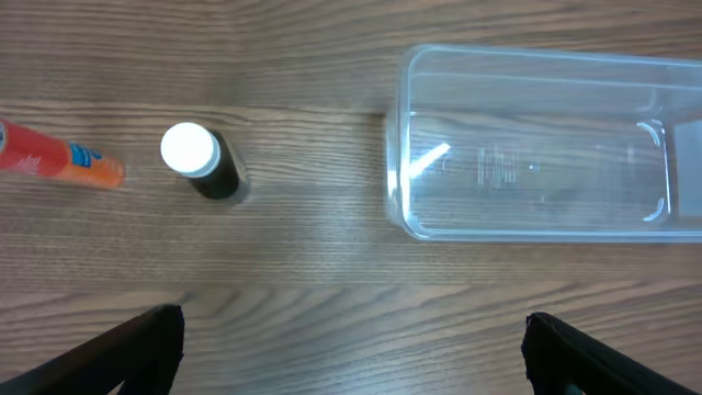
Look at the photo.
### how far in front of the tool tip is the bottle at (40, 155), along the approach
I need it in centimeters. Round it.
about 12 centimetres

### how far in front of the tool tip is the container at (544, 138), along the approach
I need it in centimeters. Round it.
about 27 centimetres

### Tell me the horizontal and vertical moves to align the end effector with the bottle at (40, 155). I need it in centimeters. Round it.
18 centimetres left / 0 centimetres up

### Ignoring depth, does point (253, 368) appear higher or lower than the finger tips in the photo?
lower

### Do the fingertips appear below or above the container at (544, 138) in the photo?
below

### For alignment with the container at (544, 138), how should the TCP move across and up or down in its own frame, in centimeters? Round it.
19 centimetres right / 3 centimetres down

